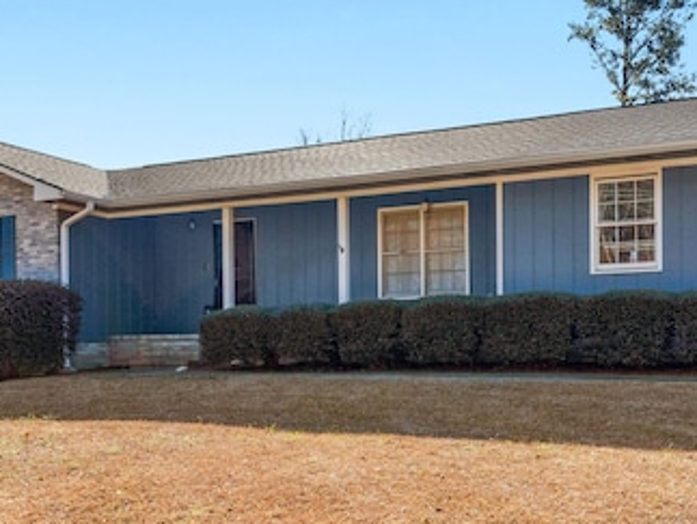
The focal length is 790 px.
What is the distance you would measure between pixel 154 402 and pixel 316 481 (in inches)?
160

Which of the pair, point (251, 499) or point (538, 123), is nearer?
point (251, 499)

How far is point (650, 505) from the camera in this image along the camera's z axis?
14.5 feet

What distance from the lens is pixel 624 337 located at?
9639 mm

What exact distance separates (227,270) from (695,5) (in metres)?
20.0

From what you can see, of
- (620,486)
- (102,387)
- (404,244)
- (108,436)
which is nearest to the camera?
(620,486)

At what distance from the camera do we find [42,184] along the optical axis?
1408 cm

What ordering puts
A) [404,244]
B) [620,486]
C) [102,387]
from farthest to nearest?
[404,244], [102,387], [620,486]

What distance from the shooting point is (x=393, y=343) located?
1104 centimetres

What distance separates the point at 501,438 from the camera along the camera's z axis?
20.6 ft

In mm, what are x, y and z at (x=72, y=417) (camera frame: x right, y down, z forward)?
(-2755, 1568, 8098)

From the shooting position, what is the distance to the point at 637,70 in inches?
1030

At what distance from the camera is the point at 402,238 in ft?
44.0

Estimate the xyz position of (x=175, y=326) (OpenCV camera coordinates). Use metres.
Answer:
(-3.29, 1.26, 15.47)

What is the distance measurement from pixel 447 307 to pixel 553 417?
12.6 feet

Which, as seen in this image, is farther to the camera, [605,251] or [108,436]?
[605,251]

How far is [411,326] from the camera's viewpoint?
35.7 feet

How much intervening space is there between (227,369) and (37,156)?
306 inches

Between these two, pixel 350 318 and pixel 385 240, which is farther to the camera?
pixel 385 240

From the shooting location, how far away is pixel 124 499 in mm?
4948

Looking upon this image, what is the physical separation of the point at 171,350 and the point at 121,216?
2.91 m

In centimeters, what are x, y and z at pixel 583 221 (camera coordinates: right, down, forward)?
(344, -59, 1142)

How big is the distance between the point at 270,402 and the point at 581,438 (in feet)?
11.4
